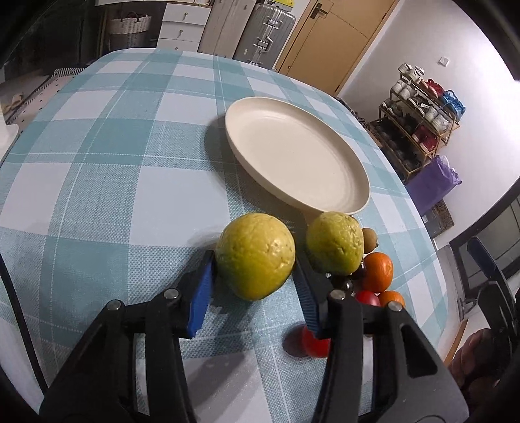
Does the left half of the photo contain less or more of the red tomato at (367, 297) than the right half?
A: more B: less
Answer: B
To group a napkin with the red tomato at (367, 297), which side of the photo, right or left, should it be placed on?
A: right B: left
Answer: A
